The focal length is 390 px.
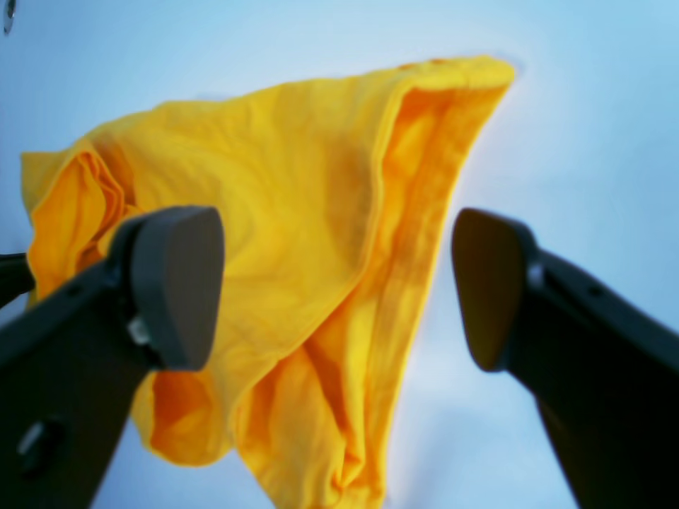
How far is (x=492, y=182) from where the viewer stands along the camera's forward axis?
13.5cm

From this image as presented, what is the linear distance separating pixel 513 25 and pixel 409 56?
40 millimetres

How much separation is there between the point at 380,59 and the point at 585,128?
8.7 centimetres

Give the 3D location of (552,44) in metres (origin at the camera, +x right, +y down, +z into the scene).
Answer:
(0.069, -0.068, 0.126)

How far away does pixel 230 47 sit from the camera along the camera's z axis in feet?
0.773

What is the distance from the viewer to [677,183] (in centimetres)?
10.4

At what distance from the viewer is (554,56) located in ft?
0.411

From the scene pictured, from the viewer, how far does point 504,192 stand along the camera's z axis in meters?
0.133

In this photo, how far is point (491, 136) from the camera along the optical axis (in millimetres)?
137

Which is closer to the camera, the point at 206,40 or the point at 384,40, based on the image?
the point at 384,40

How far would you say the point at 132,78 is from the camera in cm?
31.6

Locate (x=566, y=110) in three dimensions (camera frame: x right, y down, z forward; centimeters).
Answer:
(7.1, -4.5, 12.2)

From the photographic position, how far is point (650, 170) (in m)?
0.108

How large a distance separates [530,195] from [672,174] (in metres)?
0.036

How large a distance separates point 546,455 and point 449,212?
8.6cm

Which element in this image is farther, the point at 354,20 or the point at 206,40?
the point at 206,40

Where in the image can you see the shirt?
[277,268]

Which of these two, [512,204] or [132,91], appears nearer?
[512,204]
